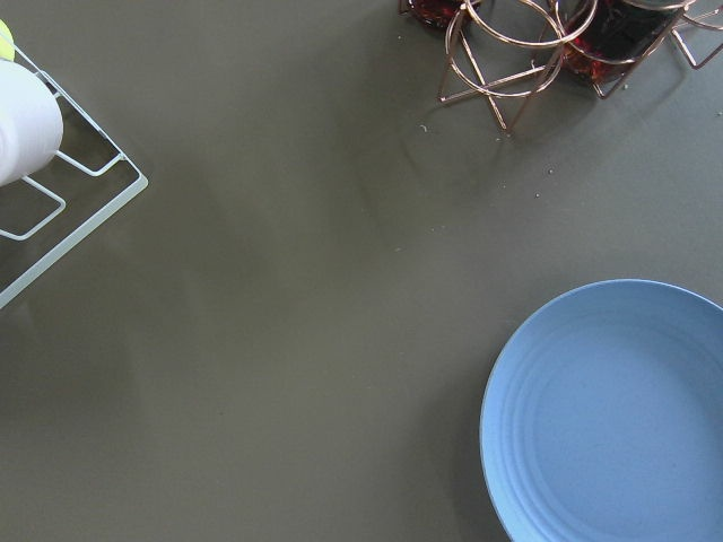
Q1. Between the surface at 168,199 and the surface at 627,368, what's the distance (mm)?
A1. 375mm

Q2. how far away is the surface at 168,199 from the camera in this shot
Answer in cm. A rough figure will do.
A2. 41cm

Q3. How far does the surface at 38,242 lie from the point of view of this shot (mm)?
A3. 404mm

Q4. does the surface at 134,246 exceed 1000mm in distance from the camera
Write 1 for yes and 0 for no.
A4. 0

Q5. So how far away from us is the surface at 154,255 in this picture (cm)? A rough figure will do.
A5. 41cm

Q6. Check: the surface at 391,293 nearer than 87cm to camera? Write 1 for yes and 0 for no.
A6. 1

